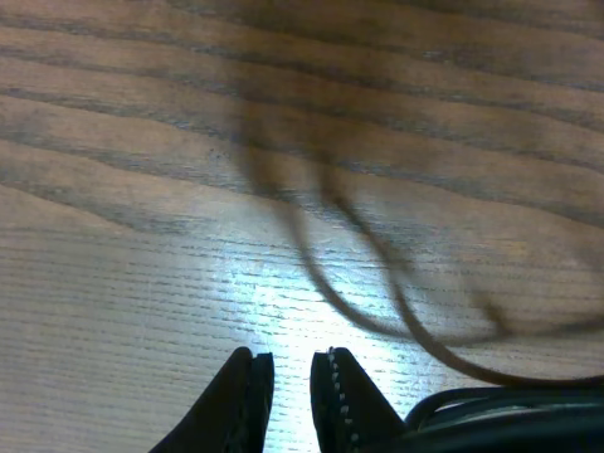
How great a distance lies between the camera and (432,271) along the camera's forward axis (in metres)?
0.13

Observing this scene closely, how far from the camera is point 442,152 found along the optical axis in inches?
4.81

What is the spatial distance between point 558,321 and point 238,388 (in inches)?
4.60

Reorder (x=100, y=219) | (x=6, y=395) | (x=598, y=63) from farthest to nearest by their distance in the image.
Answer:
(x=6, y=395)
(x=100, y=219)
(x=598, y=63)

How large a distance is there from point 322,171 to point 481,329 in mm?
77

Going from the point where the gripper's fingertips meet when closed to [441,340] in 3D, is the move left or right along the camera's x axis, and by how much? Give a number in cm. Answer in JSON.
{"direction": "right", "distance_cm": 5.1}

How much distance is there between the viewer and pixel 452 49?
0.371 ft

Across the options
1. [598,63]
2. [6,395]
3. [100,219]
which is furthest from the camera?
[6,395]

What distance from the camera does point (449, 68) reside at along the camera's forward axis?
11.5 cm

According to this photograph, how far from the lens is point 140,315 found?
14.5cm

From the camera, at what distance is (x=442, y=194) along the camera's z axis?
12.6cm

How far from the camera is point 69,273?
14.1 cm

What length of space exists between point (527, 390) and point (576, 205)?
0.226ft

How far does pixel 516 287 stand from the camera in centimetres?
13.5

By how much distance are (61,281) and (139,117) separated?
0.218ft

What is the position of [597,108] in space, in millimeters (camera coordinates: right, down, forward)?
(83, -33, 116)

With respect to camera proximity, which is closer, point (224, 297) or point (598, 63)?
point (598, 63)

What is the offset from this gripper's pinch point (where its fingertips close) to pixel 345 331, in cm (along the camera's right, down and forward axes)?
(1.8, 0.3, 4.8)

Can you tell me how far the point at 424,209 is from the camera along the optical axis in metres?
0.13

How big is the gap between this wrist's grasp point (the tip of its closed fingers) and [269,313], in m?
0.05

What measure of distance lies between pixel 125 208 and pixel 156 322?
0.04 m

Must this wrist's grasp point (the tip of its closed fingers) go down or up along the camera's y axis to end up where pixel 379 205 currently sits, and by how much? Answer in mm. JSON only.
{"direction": "up", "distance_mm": 40}

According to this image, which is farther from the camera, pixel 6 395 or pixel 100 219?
pixel 6 395

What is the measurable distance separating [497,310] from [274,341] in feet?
0.25

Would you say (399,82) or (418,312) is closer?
(399,82)

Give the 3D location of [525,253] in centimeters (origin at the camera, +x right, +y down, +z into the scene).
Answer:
(7.1, 0.9, 13.1)

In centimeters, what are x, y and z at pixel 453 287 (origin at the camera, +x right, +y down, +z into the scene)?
(5.0, 2.0, 13.6)
